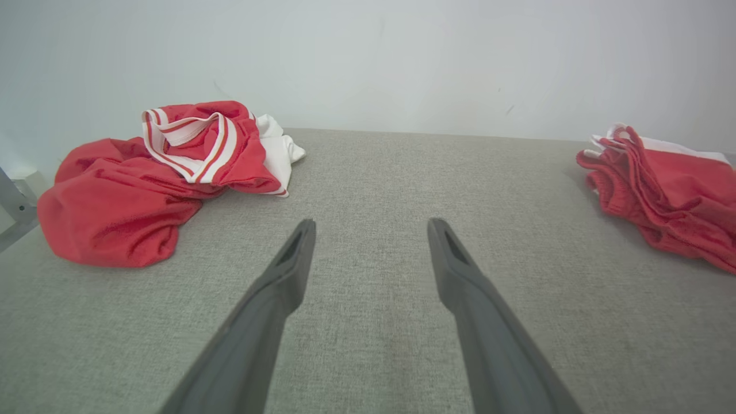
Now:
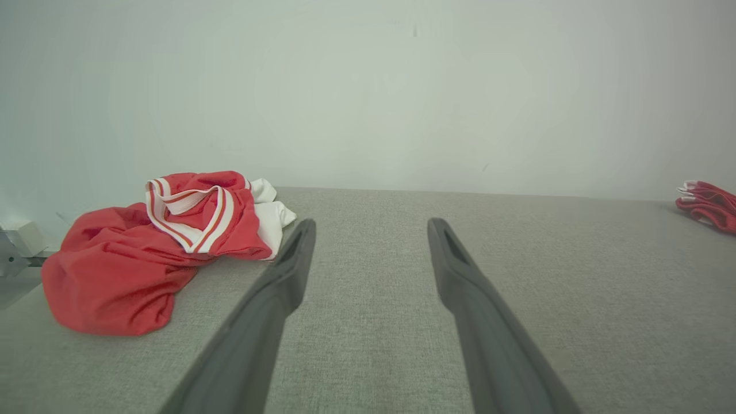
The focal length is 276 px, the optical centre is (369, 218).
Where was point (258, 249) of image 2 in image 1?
[265, 180]
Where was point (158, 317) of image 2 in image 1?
[161, 249]
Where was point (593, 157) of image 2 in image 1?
[627, 102]
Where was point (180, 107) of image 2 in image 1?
[176, 41]
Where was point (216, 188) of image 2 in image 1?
[217, 116]
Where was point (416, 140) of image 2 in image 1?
[434, 78]
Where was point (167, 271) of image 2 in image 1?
[167, 201]
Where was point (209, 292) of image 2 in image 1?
[214, 226]
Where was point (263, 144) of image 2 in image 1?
[267, 82]
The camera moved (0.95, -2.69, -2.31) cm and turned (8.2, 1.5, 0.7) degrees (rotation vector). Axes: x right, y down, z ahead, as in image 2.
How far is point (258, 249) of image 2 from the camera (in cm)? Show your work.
Same point in image 1: (265, 180)
Lens distortion: small
With the camera's turn undone = (265, 180) rotated by (-8.2, -1.5, -0.7) degrees = (257, 221)
Parallax in y = 221 − 249 = -28 px
Pixels from centre = 221 − 218 = 3 px
Depth = (focal length × move down − pixels from centre × move ahead) ÷ parallax = (276 × (-2.69) − 3 × (-2.31)) ÷ (-28) = (-742.44 − (-6.93)) ÷ (-28) = -735.51 ÷ (-28) = 26.3 cm
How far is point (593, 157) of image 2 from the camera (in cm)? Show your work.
Same point in image 1: (627, 102)
Lens distortion: too large to triangulate
Depth ≈ 60.8 cm
